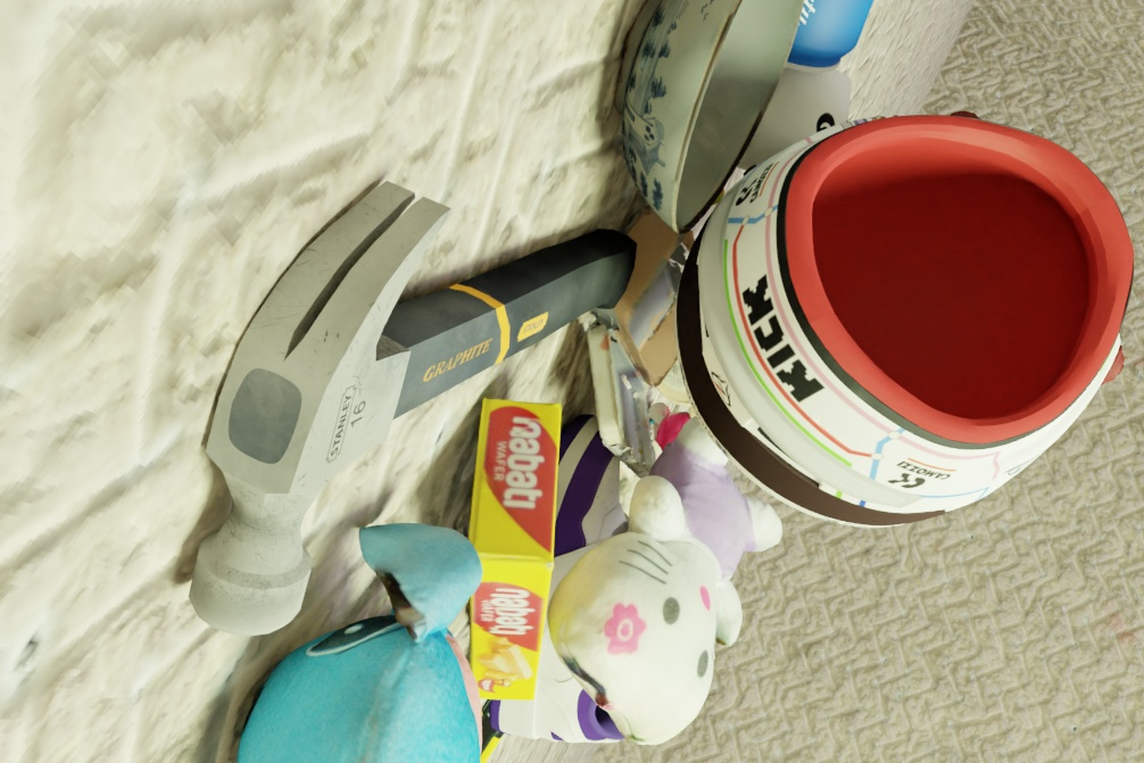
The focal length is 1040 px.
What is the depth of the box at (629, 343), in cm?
71.0
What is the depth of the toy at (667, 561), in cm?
66.6
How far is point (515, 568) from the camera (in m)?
0.56
